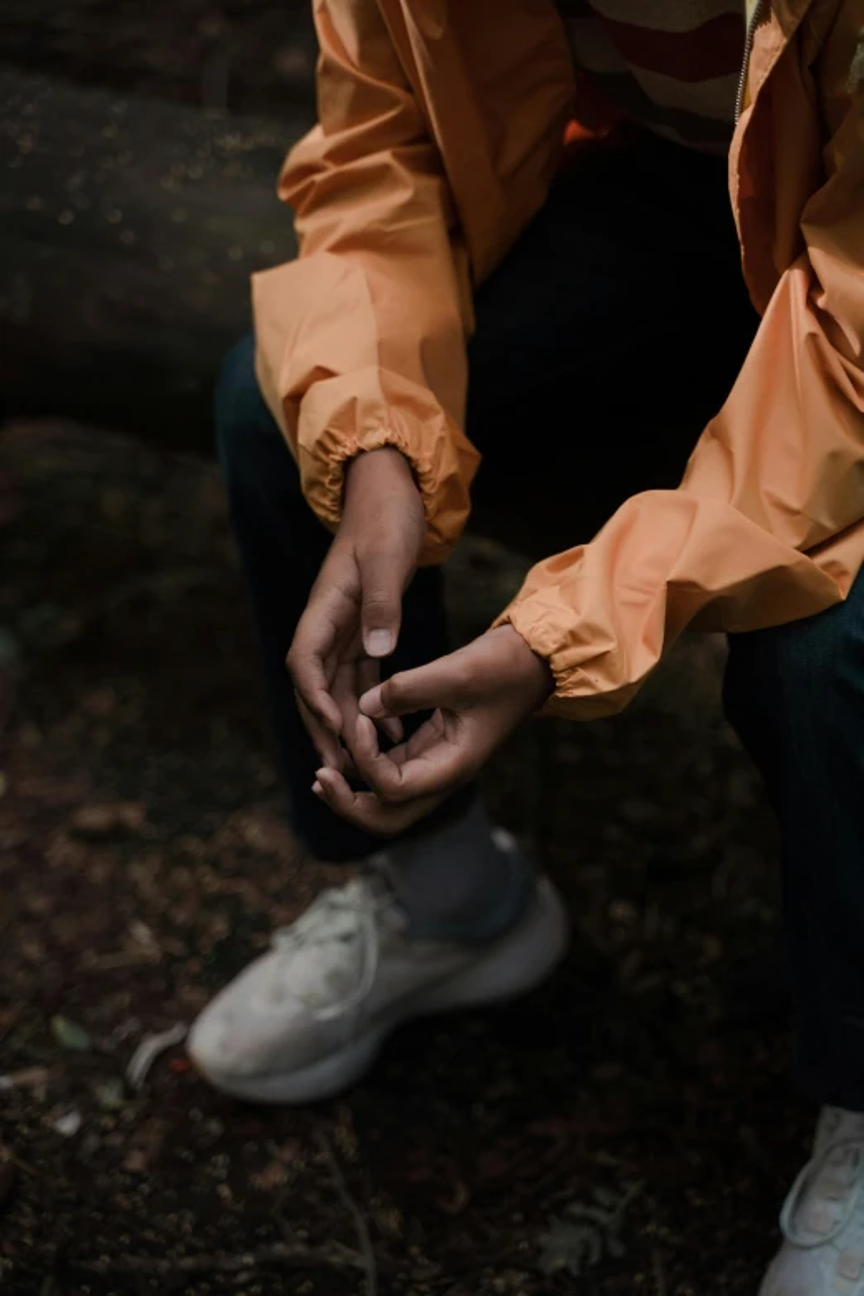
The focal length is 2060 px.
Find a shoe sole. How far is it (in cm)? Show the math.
Location: (436, 998)
Edge pixels: (250, 1101), (568, 926)
Size in the image = sqrt((568 - 250)^2 + (1101 - 926)^2) = 363 px
True size: about 23.1 cm
Depth = focal length * true size / size in the image = 2060 * 23.1 / 363 = 131.1 cm
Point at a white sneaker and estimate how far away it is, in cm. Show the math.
Location: (358, 990)
Edge pixels: (192, 1053), (563, 911)
Size in the image = sqrt((563 - 192)^2 + (1053 - 911)^2) = 397 px
True size: about 24.9 cm
Depth = focal length * true size / size in the image = 2060 * 24.9 / 397 = 129.2 cm
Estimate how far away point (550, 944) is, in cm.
132.5
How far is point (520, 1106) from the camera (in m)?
1.275
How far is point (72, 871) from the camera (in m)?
1.463
